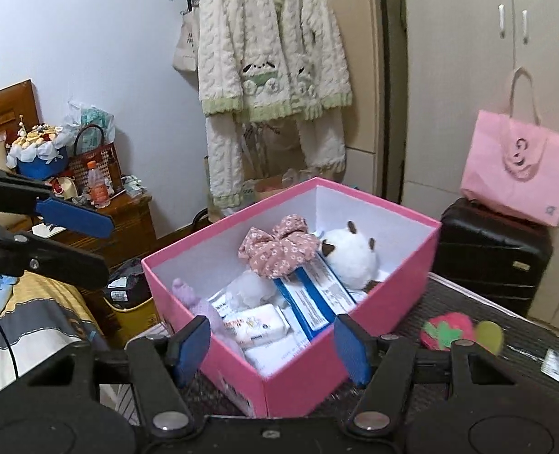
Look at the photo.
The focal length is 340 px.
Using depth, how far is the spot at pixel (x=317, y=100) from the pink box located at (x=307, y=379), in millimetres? 1089 millimetres.
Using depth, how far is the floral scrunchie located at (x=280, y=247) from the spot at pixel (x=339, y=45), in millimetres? 998 millimetres.
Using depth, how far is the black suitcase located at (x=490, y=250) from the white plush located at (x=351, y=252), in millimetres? 624 millimetres.
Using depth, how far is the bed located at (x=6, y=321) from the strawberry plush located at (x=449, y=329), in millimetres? 1058 millimetres.
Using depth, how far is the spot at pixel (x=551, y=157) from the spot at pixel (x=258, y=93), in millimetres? 894 millimetres.
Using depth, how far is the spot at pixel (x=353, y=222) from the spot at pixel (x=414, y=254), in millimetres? 155 millimetres.
